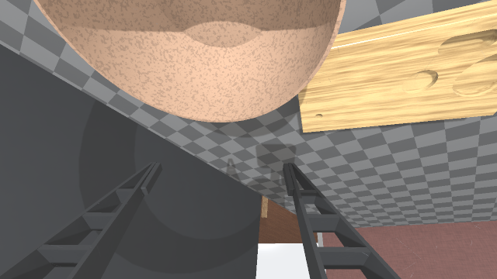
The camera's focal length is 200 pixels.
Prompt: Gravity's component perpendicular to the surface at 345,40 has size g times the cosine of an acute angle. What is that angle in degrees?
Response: 89

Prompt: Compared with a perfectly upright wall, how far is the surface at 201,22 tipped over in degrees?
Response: 90

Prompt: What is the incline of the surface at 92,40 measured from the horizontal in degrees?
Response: 86

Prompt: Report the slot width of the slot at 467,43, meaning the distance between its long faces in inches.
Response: 0.5

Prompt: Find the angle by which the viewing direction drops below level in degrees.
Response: 36

